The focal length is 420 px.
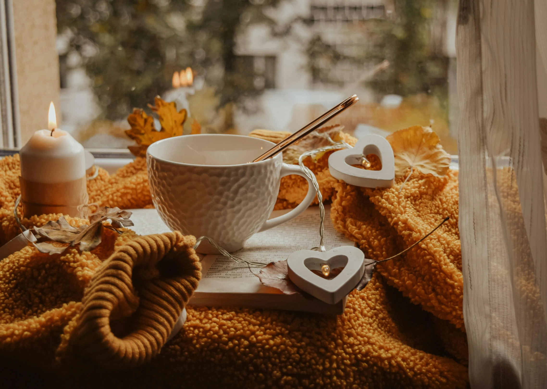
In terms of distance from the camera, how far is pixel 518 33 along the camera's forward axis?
357 millimetres

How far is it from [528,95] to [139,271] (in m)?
0.36

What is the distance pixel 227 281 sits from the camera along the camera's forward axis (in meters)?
0.45

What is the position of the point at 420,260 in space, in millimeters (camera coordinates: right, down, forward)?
(169, 76, 487)

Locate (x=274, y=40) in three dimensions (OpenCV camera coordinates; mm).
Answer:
(2, -354, 969)

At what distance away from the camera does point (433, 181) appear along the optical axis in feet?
1.95

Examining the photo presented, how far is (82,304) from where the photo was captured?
32 centimetres

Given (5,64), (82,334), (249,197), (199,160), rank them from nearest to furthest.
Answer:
1. (82,334)
2. (249,197)
3. (199,160)
4. (5,64)

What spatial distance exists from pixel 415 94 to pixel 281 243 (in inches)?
22.3

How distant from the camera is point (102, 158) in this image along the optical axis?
3.20 ft

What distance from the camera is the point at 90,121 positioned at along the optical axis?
103cm

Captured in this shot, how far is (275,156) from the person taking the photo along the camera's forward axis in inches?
19.2

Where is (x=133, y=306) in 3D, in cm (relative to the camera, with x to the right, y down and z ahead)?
(-11, 9, 34)

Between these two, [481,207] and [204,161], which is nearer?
[481,207]

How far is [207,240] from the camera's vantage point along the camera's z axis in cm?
50

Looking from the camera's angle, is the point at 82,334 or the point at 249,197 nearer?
the point at 82,334

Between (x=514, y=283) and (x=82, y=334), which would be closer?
(x=82, y=334)

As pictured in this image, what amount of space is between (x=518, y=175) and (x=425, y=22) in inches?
25.5

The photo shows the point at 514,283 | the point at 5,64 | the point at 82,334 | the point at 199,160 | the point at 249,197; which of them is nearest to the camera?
the point at 82,334

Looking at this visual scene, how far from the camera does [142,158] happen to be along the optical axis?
755mm

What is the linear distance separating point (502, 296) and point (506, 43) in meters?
0.23

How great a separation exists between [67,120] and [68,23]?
0.23 meters

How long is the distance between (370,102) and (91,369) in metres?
0.81
